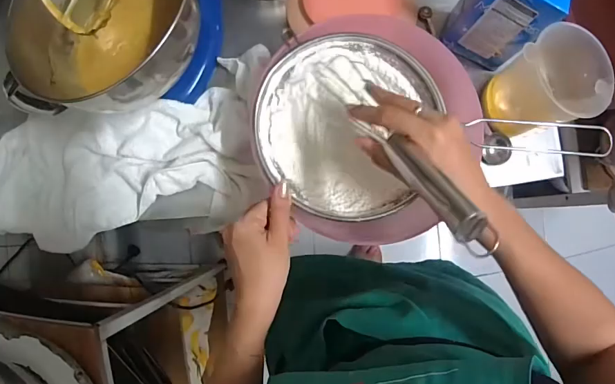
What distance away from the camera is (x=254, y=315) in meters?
0.385

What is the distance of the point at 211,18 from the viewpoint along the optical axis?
533 millimetres

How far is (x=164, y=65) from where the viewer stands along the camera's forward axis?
429 mm

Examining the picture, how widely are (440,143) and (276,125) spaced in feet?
0.630

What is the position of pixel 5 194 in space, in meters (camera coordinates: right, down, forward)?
(-0.441, 0.017, 0.506)

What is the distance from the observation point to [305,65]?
1.472 ft

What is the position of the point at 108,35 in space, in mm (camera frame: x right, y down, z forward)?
(-253, -189, 464)

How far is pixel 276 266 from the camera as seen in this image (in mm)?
393

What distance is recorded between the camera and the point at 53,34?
436 millimetres

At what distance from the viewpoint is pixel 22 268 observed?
84.4 centimetres

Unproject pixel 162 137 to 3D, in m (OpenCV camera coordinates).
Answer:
(-0.186, -0.066, 0.516)

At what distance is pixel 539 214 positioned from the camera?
1.265 meters

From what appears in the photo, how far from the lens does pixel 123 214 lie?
1.735 ft
